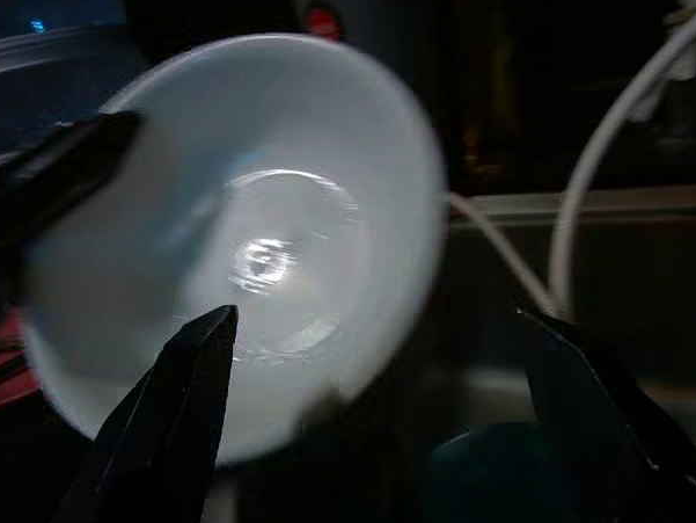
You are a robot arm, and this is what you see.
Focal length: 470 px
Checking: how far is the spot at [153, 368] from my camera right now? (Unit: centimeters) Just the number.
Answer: 8
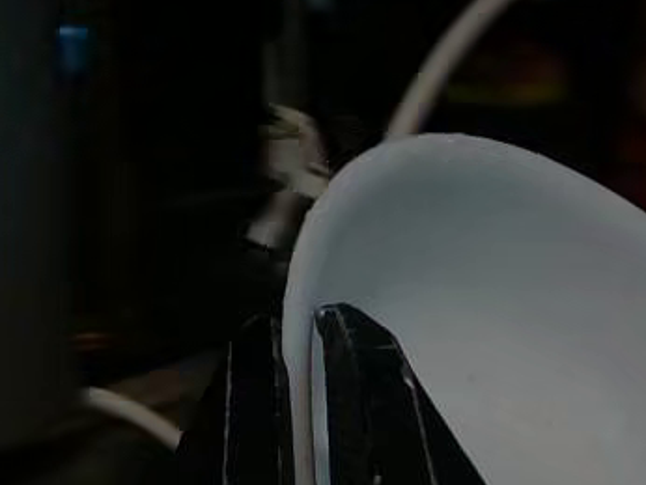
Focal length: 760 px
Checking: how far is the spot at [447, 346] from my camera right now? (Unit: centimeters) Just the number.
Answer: 16
